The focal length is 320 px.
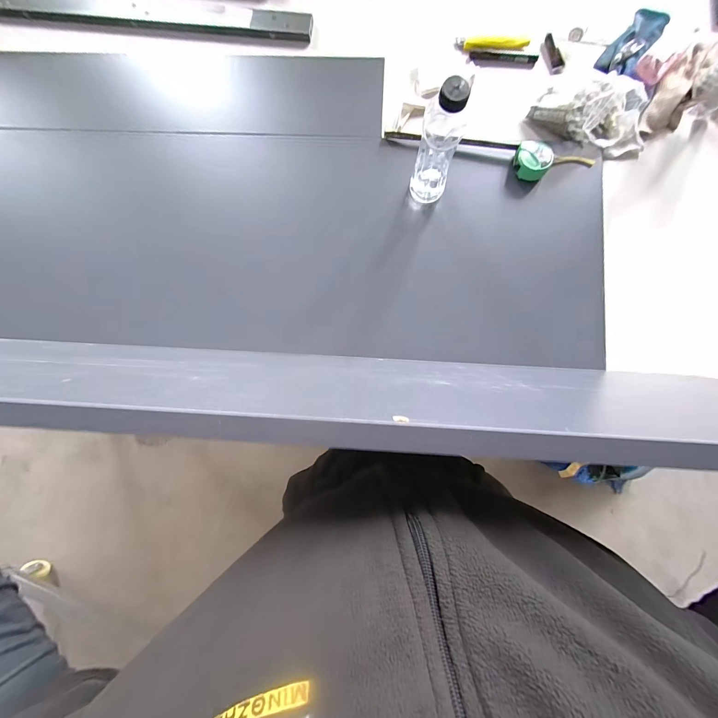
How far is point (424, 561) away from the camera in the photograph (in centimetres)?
19.6

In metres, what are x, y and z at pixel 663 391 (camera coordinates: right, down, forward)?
(0.632, 0.068, 0.661)

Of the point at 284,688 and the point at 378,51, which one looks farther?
the point at 378,51

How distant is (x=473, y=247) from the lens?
67.5 centimetres

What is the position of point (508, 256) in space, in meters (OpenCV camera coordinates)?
(0.311, -0.213, 0.664)

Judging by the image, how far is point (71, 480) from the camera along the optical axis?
138.4cm

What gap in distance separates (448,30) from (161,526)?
198.4cm

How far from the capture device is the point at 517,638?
16.4 cm

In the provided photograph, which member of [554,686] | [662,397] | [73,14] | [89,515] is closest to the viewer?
[554,686]

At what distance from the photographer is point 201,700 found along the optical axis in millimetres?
156

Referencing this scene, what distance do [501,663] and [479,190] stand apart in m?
0.729

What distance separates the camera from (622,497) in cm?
137.3

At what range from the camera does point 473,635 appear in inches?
6.64

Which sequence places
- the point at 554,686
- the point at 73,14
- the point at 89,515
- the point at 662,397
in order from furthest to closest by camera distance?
the point at 89,515 > the point at 73,14 > the point at 662,397 > the point at 554,686

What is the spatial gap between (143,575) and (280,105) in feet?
5.984

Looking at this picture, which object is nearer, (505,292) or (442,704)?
(442,704)

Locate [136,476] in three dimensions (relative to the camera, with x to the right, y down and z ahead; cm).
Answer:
(-100.6, 53.2, 144.1)

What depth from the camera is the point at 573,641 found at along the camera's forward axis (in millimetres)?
164

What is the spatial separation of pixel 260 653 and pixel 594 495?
1.712 m

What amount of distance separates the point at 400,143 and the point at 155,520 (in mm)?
1727

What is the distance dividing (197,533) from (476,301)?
150.6cm

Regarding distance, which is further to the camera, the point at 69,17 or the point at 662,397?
the point at 69,17

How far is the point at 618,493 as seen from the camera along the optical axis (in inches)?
54.29
